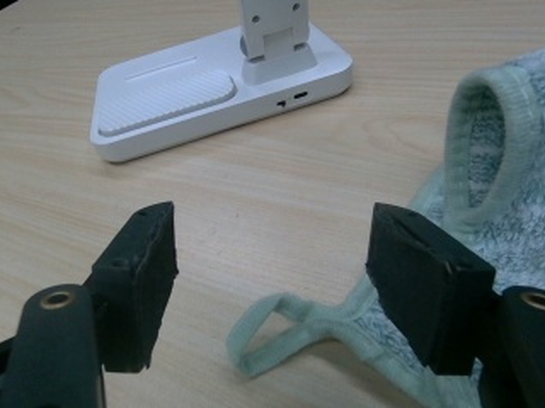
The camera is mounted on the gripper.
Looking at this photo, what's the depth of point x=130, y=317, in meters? about 0.068 m
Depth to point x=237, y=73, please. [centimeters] about 24.4 cm
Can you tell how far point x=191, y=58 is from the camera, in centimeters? about 27.5 cm
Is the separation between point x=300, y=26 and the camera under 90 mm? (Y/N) N
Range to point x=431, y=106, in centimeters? about 21.9 cm
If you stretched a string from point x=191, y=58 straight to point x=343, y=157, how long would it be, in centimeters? about 14.9 cm
